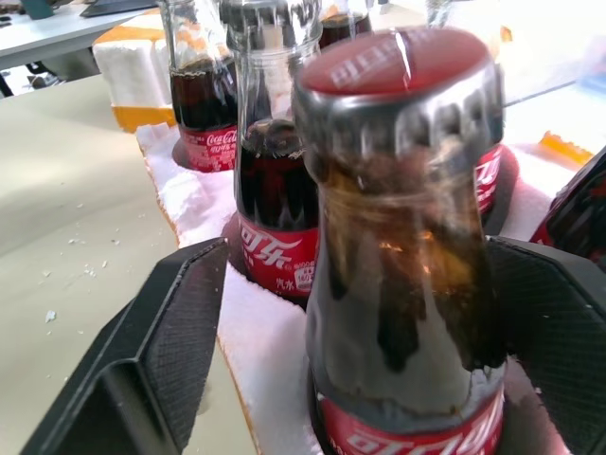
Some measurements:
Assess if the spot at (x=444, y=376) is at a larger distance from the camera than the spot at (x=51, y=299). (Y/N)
N

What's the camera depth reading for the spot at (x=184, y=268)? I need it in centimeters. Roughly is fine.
7 centimeters

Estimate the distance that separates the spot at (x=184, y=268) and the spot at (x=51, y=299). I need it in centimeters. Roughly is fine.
25 centimeters

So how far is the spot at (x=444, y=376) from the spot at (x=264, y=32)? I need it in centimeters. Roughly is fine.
10 centimeters

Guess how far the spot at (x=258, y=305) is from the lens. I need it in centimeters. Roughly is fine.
12 centimeters

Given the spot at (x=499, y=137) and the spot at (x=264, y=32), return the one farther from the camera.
the spot at (x=264, y=32)

